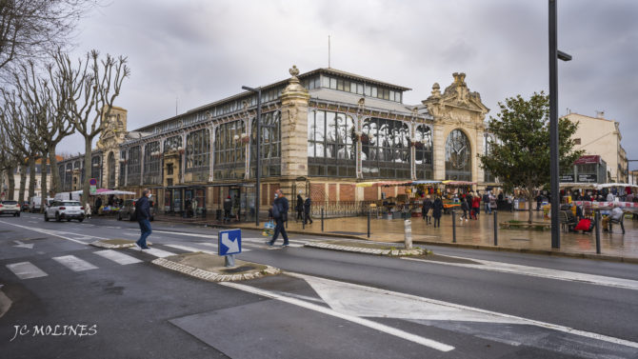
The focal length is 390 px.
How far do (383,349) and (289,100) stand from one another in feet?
80.8

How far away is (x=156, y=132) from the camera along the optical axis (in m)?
45.7

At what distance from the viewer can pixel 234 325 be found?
4723mm

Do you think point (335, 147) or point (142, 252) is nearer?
point (142, 252)

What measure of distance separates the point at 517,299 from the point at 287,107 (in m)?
23.3

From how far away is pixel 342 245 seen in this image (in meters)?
12.1

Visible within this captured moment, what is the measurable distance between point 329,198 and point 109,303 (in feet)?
74.6

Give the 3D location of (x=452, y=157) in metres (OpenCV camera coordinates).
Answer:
(12.39, -2.03, 36.25)

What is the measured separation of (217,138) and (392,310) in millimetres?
31009

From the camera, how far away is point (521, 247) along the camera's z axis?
39.1ft

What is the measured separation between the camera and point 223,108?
36969mm

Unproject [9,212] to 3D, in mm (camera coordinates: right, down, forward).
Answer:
(-30299, 3258, 38250)

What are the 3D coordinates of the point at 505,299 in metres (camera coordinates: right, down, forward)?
(2.78, 1.79, 5.84)

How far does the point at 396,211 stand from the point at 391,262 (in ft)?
58.0

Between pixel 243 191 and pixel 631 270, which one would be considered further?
pixel 243 191

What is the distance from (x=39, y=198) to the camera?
164 ft

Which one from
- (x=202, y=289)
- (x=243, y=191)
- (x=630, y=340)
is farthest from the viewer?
(x=243, y=191)

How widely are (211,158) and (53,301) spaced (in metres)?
29.1

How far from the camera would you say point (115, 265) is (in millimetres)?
9234

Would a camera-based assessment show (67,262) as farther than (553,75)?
No

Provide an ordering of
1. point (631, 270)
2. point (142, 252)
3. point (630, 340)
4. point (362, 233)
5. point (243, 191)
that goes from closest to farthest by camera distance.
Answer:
point (630, 340), point (631, 270), point (142, 252), point (362, 233), point (243, 191)

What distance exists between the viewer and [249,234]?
17.8 m

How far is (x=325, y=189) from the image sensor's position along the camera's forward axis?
1104 inches
